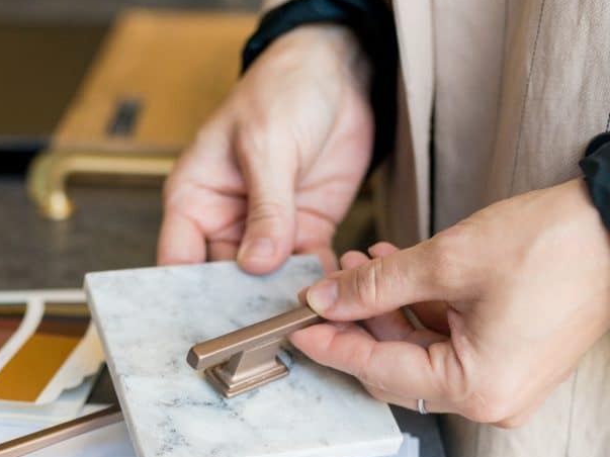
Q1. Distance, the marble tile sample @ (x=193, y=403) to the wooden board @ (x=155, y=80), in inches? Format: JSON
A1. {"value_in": 18.8}

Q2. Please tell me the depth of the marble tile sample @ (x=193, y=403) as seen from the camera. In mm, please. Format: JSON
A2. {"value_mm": 575}

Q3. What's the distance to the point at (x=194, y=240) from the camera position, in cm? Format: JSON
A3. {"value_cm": 71.1}

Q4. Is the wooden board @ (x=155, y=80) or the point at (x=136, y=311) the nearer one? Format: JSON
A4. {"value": "point at (x=136, y=311)"}

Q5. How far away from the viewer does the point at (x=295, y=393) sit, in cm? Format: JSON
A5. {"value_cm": 58.7}

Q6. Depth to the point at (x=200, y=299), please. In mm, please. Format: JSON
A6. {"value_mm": 625}

